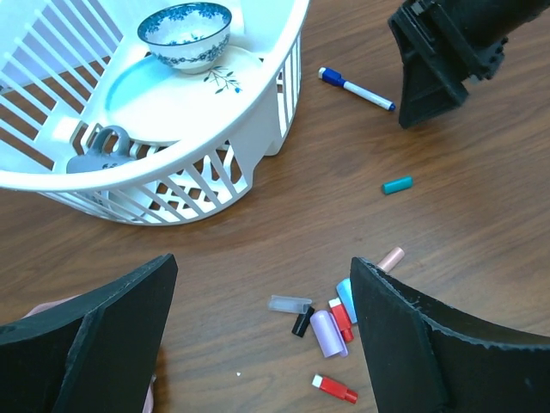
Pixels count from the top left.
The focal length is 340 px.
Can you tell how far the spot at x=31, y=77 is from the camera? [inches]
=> Looks like 15.0 inches.
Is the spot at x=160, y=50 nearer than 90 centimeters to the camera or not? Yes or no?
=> Yes.
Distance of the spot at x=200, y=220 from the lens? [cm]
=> Maybe 39.0 centimeters.
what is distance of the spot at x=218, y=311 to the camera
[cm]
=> Its depth is about 34.6 centimeters.
